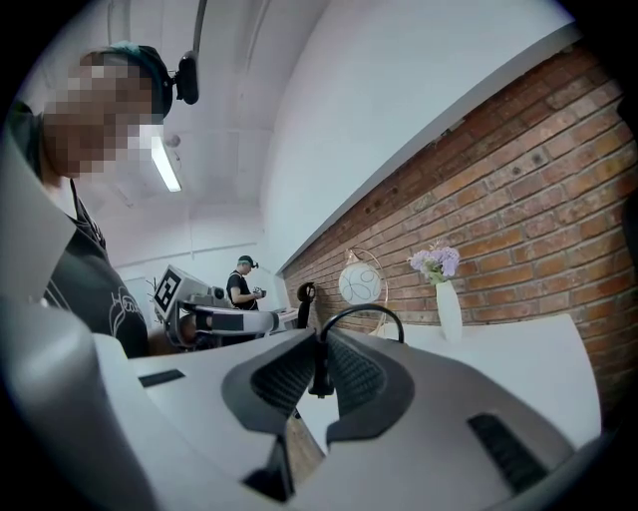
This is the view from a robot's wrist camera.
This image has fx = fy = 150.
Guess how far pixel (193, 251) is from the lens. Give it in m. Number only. 2.33
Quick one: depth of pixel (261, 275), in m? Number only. 2.73
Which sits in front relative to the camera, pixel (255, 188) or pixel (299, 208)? pixel (299, 208)
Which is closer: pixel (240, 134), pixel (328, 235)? pixel (328, 235)
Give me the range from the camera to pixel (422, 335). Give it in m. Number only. 0.50
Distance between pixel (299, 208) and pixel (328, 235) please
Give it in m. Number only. 0.35
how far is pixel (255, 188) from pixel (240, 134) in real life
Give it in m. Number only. 1.22
